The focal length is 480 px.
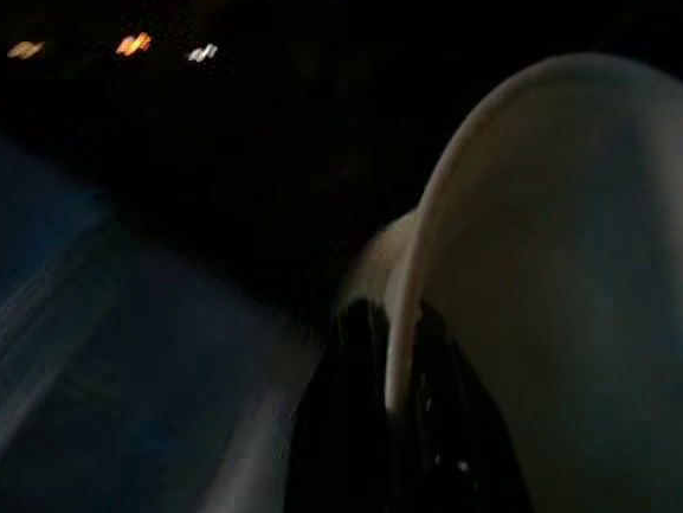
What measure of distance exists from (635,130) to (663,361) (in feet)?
0.236

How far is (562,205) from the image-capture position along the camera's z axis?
13.5 centimetres

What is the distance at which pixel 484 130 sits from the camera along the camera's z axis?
96 millimetres

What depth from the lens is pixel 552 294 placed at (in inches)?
5.49

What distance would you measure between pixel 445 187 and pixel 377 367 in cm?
3.4

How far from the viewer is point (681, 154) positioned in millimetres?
133

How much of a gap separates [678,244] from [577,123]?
0.056m

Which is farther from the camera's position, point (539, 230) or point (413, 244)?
point (539, 230)

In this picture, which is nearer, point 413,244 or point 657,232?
point 413,244

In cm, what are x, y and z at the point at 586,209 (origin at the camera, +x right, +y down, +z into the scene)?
(7.2, -1.4, 13.8)

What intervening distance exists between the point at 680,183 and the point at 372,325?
0.113 metres

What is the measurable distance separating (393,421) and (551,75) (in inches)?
3.04

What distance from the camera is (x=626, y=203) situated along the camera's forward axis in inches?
5.52

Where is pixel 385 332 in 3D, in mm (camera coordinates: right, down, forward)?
(8, 13, 84)

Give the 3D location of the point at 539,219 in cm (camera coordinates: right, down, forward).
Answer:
(5.6, -1.0, 13.3)

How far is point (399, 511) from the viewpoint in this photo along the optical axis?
0.068 meters

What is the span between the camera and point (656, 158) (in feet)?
0.442

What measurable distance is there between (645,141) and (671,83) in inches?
0.65

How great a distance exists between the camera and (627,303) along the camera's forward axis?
0.147m

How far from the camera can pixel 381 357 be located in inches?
3.19

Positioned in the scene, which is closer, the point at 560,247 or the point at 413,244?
the point at 413,244
